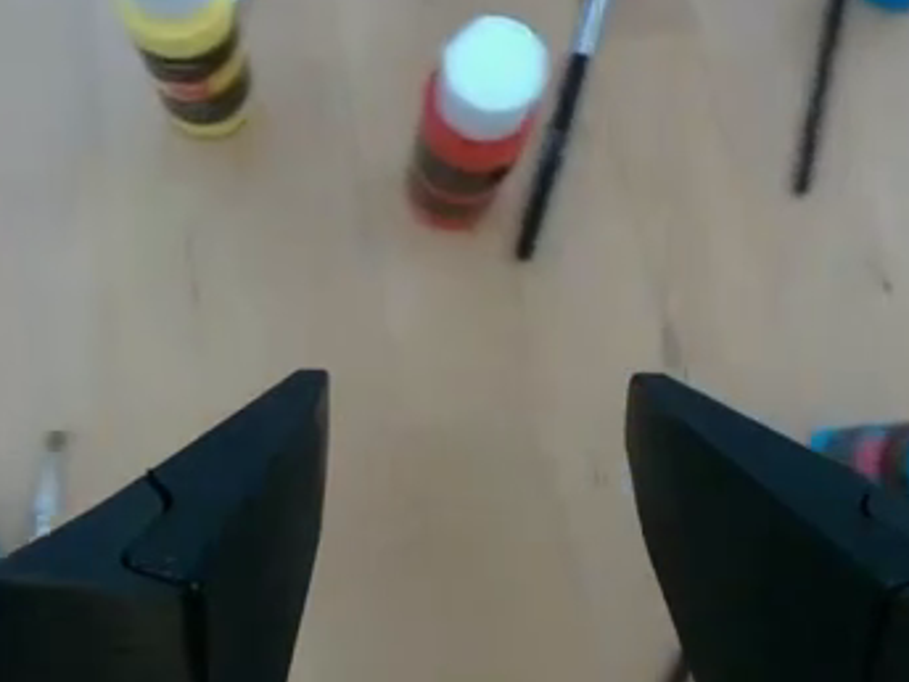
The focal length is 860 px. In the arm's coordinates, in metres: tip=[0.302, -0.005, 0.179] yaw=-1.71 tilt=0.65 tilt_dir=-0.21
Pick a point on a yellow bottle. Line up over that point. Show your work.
Yellow bottle: at (181, 27)
Going straight down, the gripper lands at: (399, 478)
Error right in the picture ≈ -0.066 m
Error up in the picture ≈ 0.120 m
Picture right, in the arm's axes = (cos(yaw), sin(yaw)) = (cos(-1.71), sin(-1.71)) = (-0.139, -0.990)
Picture up, in the arm's axes = (-sin(yaw), cos(yaw)) = (0.990, -0.139)
Move = error right × picture right + error up × picture up = -0.066 × (-0.139, -0.990) + 0.120 × (0.990, -0.139) = (0.128, 0.049) m
New position = tip + move = (0.302, -0.005) + (0.128, 0.049) = (0.430, 0.044) m
Distance to move = √(0.128² + 0.049²) = 0.137 m
Lined up to begin with (within 0.02 m)? 0.137 ≥ 0.02, so no
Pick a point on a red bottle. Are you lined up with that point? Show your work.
Red bottle: at (469, 122)
Going straight down, the gripper lands at: (399, 478)
Error right in the picture ≈ 0.013 m
Error up in the picture ≈ 0.087 m
Picture right, in the arm's axes = (cos(yaw), sin(yaw)) = (cos(-1.71), sin(-1.71)) = (-0.139, -0.990)
Picture up, in the arm's axes = (-sin(yaw), cos(yaw)) = (0.990, -0.139)
Move = error right × picture right + error up × picture up = 0.013 × (-0.139, -0.990) + 0.087 × (0.990, -0.139) = (0.084, -0.025) m
New position = tip + move = (0.302, -0.005) + (0.084, -0.025) = (0.386, -0.030) m
Distance to move = √(0.084² + (-0.025)²) = 0.088 m
Lined up (within 0.02 m)? 0.088 ≥ 0.02, so no
